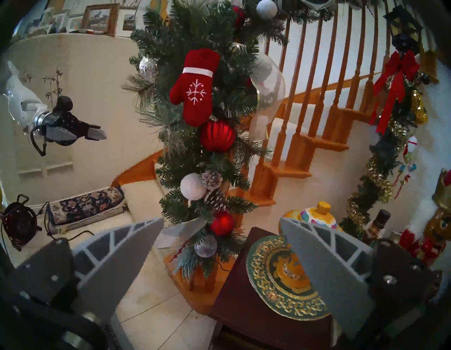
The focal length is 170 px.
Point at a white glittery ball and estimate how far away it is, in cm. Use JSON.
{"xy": [193, 189], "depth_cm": 40.7}
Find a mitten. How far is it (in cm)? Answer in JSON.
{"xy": [191, 89], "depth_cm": 26.4}
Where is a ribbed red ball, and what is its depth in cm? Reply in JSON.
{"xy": [218, 135], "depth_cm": 34.7}
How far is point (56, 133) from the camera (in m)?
0.294
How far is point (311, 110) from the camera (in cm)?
89.7
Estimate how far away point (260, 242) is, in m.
0.496
